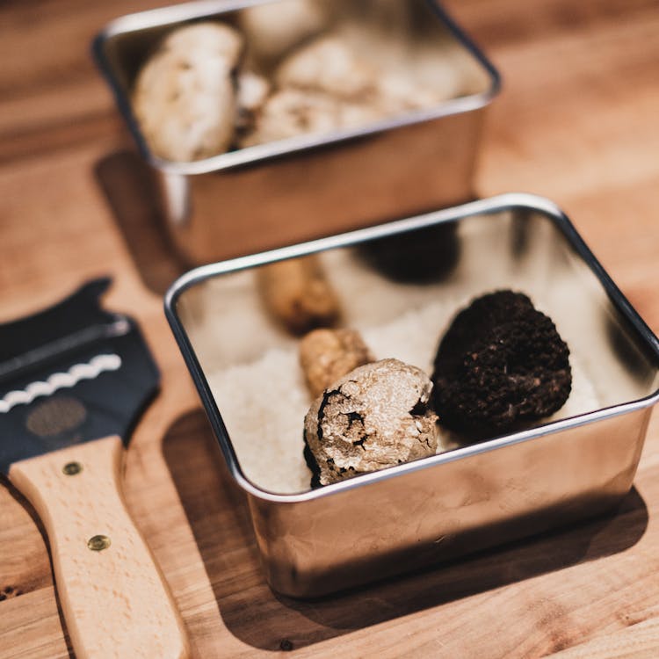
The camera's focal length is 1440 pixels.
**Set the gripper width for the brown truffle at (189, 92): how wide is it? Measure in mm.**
Roughly 41 millimeters.

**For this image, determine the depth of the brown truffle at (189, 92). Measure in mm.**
Roughly 584 millimeters.

